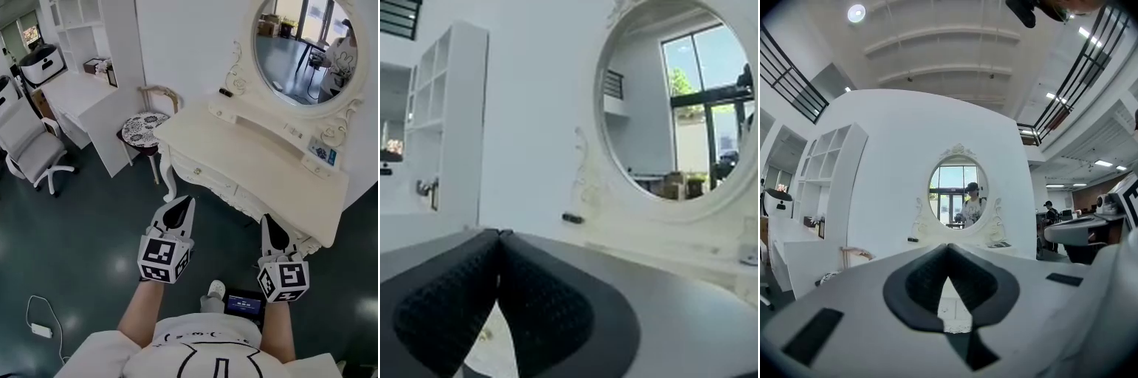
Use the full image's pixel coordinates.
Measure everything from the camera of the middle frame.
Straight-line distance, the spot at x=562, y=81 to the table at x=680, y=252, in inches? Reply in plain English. 26.8 inches
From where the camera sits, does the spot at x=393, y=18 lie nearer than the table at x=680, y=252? no
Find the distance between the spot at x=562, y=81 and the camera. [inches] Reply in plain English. Roughly 34.7 inches from the viewpoint.
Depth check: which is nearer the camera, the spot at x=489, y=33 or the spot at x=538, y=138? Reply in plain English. It looks like the spot at x=538, y=138 is nearer.
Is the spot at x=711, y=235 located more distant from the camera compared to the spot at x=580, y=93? no
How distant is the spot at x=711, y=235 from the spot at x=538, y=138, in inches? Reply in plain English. The distance is about 27.2 inches.
